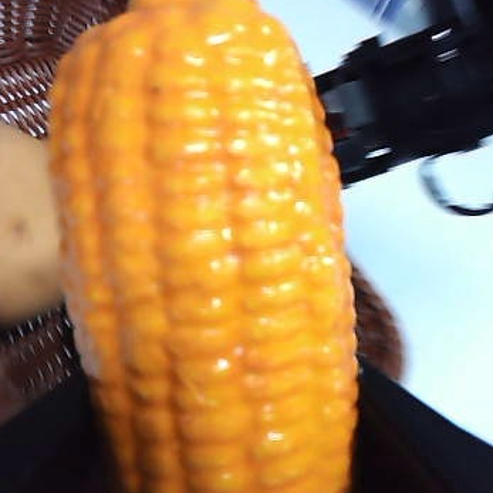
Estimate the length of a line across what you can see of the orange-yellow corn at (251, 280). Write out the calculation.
Physical span ≈ 4.4 cm
Edges: (68, 299), (350, 271)
Span in the image = √((350 − 68)² + (299 − 271)²) = 283 px
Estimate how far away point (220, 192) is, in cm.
8.8
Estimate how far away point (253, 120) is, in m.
0.090
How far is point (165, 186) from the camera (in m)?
0.088
